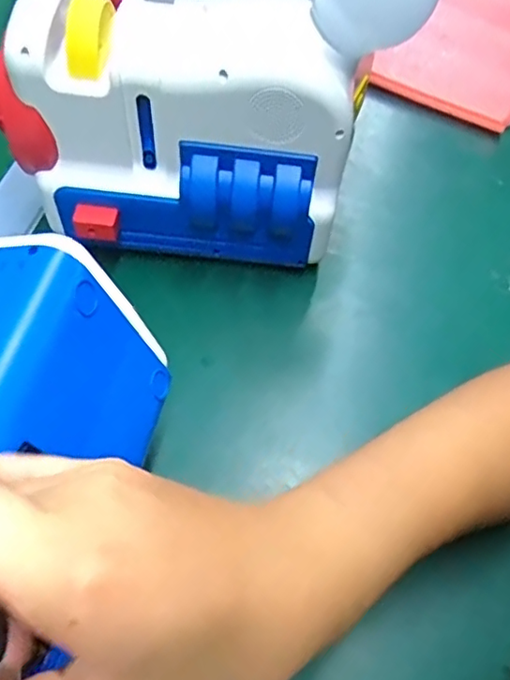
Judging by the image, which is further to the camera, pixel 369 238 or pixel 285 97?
pixel 369 238

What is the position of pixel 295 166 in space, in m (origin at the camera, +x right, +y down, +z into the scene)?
(0.023, -0.098, 0.330)

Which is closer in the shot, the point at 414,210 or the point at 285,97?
the point at 285,97

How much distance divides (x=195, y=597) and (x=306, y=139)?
0.256 m

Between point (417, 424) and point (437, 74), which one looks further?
point (437, 74)

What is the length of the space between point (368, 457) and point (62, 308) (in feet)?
0.413

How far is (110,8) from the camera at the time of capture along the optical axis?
315 millimetres

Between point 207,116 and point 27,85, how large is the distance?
0.092 meters

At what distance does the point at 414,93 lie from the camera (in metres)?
0.507

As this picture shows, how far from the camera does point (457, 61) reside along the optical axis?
0.522 meters

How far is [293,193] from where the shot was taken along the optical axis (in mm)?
340

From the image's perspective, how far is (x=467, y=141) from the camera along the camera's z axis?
48.4 cm

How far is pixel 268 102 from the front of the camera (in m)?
0.302

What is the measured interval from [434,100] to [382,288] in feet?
0.687

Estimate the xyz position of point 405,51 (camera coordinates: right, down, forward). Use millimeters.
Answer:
(136, -260, 525)

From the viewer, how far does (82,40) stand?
307mm

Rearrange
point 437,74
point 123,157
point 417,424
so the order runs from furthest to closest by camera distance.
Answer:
1. point 437,74
2. point 123,157
3. point 417,424

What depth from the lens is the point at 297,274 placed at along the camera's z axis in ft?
1.283

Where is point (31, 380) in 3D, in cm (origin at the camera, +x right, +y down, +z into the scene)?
(-7.6, 1.4, 20.1)

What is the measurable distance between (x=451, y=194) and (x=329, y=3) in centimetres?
21.6

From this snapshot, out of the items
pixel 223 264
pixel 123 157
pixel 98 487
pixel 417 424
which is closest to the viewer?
pixel 98 487

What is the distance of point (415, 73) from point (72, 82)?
1.087ft

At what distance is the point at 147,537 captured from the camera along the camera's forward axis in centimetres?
13.5
